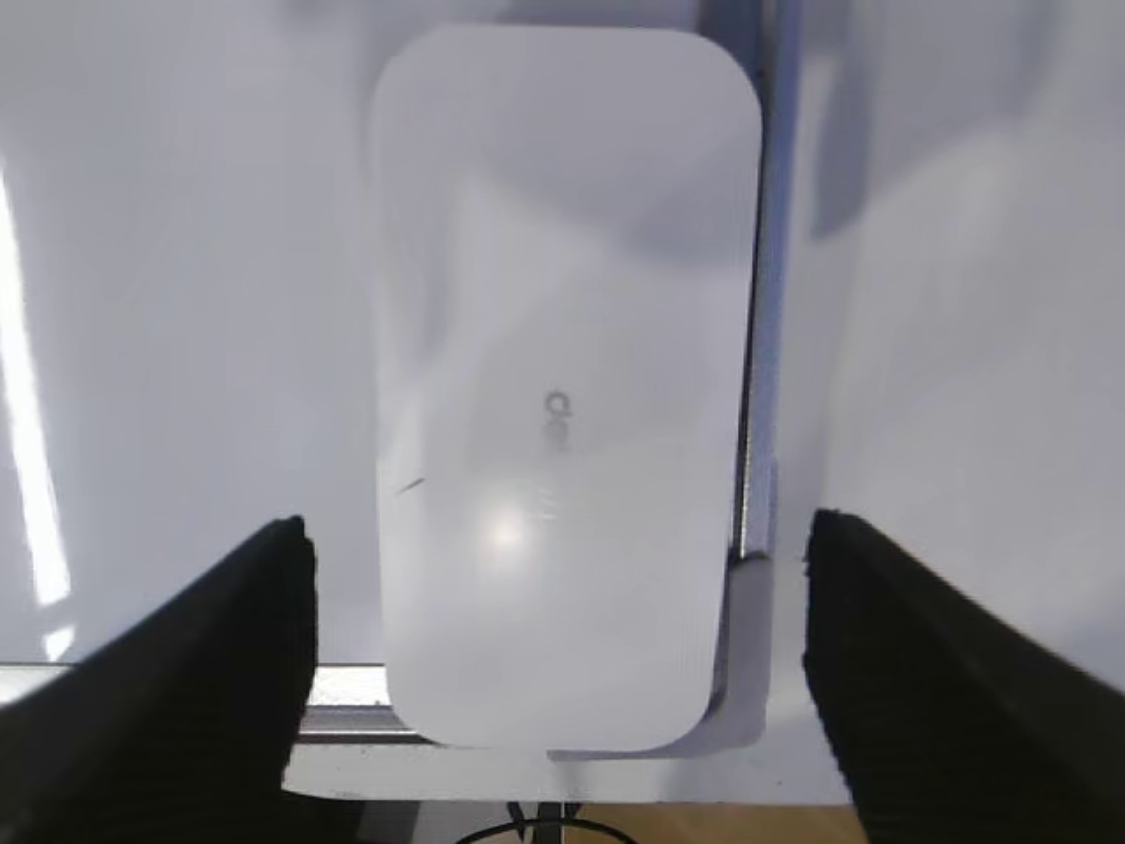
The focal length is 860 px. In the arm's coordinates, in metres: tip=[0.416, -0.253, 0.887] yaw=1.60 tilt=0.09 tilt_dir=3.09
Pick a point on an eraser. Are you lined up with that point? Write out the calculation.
Eraser: at (559, 377)
Where the gripper would land: (554, 494)
Error right in the picture ≈ 0.001 m
Error up in the picture ≈ 0.021 m
Picture right, in the arm's axes = (cos(yaw), sin(yaw)) = (cos(1.60), sin(1.60)) = (-0.029, 1.000)
Picture up, in the arm's axes = (-sin(yaw), cos(yaw)) = (-1.000, -0.029)
Move = error right × picture right + error up × picture up = 0.001 × (-0.029, 1.000) + 0.021 × (-1.000, -0.029) = (-0.021, 0.000) m
Target = tip + move = (0.416, -0.253) + (-0.021, 0.000) = (0.395, -0.253) m
Distance to move = √((-0.021)² + 0.000²) = 0.021 m
Lined up (within 0.02 m)? 0.021 ≥ 0.02, so no
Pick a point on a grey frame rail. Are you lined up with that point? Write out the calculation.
Grey frame rail: at (772, 264)
Where the gripper would land: (554, 494)
Error right in the picture ≈ 0.043 m
Error up in the picture ≈ 0.032 m
Picture right, in the arm's axes = (cos(yaw), sin(yaw)) = (cos(1.60), sin(1.60)) = (-0.029, 1.000)
Picture up, in the arm's axes = (-sin(yaw), cos(yaw)) = (-1.000, -0.029)
Move = error right × picture right + error up × picture up = 0.043 × (-0.029, 1.000) + 0.032 × (-1.000, -0.029) = (-0.033, 0.042) m
Target = tip + move = (0.416, -0.253) + (-0.033, 0.042) = (0.383, -0.211) m
Distance to move = √((-0.033)² + 0.042²) = 0.053 m
Lined up (within 0.02 m)? 0.053 ≥ 0.02, so no
